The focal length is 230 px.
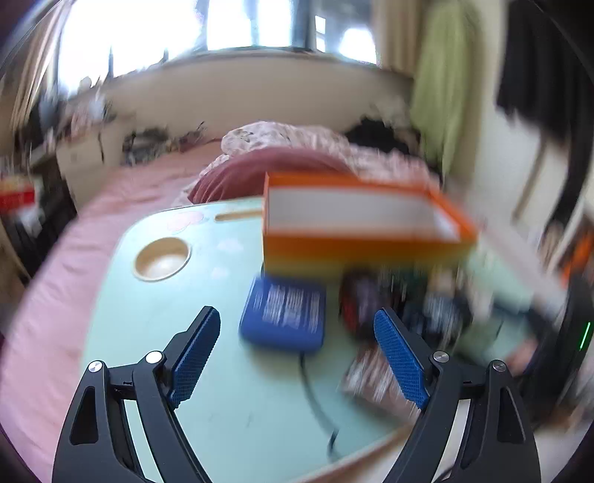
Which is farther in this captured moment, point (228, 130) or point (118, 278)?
point (228, 130)

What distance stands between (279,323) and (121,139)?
1.426 metres

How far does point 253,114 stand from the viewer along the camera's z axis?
3.887 ft

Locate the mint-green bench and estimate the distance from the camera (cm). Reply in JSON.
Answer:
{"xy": [230, 389], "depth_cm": 14.9}

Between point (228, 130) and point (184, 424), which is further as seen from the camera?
point (228, 130)

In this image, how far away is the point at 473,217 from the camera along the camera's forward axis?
0.847 m

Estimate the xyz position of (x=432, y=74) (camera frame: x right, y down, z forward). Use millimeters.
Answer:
(707, -895, 761)

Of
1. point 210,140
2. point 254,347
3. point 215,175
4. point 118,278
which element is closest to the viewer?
point 254,347

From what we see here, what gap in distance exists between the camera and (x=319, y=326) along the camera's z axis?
0.176m

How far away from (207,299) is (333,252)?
0.439 feet

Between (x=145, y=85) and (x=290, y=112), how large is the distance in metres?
0.958

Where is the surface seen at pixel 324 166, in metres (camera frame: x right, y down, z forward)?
(0.054, -0.154, 0.411)

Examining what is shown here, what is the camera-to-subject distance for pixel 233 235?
0.976 ft

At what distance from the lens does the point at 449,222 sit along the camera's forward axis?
25.3 cm

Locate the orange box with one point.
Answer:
[356,227]

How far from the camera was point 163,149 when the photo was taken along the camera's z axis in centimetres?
109.6

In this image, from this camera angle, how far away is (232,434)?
0.393 ft

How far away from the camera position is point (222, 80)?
1.014 metres

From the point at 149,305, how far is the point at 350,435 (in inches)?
8.80
